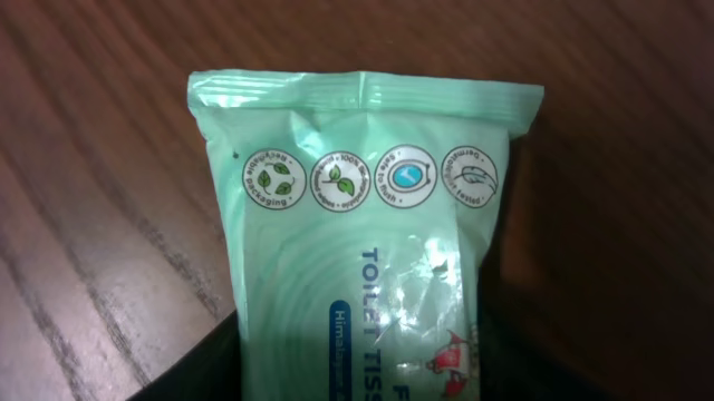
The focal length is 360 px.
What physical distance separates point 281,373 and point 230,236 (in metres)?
0.030

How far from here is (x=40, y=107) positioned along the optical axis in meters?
0.106

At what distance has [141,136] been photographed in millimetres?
106

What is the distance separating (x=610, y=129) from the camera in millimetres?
112

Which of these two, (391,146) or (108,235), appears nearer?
(391,146)

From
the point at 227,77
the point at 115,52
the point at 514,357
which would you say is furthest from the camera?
the point at 115,52

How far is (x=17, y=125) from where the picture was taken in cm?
10.5

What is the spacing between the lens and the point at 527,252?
0.106m

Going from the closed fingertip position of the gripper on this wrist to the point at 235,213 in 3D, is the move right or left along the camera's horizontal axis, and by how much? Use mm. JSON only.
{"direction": "left", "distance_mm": 25}

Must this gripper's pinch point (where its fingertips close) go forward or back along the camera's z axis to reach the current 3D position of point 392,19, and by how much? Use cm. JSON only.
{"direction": "forward", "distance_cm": 1.9}

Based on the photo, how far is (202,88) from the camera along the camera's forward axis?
0.087 meters

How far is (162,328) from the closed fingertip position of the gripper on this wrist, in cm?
5.3

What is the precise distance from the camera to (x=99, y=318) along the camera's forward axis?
99 millimetres

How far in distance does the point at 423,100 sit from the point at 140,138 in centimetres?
8.2

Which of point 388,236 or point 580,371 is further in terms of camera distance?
point 580,371

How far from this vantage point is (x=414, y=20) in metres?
0.114

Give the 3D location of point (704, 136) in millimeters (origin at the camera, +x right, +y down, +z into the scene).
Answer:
(110, -20, 113)

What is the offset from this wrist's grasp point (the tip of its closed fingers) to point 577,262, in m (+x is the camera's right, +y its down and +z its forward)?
(0.066, -0.016, 0.011)

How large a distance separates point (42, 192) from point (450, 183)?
113 mm

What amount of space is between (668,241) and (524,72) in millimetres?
67

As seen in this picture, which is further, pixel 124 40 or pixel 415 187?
pixel 124 40

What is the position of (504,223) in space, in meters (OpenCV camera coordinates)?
(0.045, 0.007, 0.107)

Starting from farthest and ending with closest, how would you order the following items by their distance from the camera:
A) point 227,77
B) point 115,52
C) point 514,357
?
point 115,52, point 227,77, point 514,357

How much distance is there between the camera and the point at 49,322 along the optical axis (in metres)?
0.098

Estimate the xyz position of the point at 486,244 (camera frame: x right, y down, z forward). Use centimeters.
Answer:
(2.9, 1.0, 7.8)

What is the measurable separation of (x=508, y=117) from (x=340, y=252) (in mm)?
54

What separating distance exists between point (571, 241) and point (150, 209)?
12.4 centimetres
